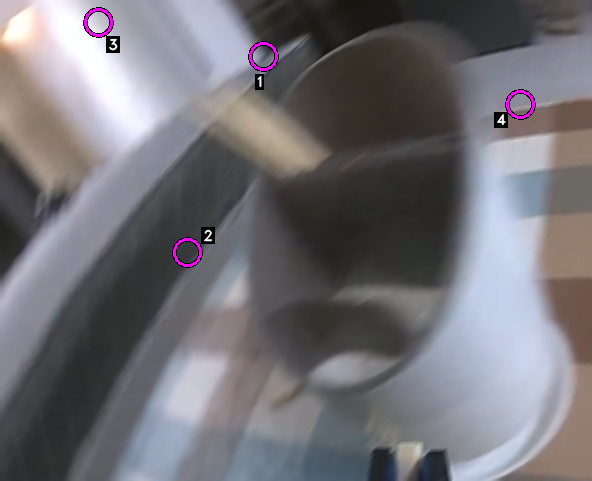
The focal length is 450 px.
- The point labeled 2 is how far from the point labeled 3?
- Roughly 2.31 m in a straight line.
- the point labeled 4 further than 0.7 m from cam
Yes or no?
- yes
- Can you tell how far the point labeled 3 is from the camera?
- I'd estimate 2.40 m.
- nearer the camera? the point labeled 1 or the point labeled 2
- I'd say the point labeled 2.
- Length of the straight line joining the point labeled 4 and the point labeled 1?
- Around 1.55 m, point to point.
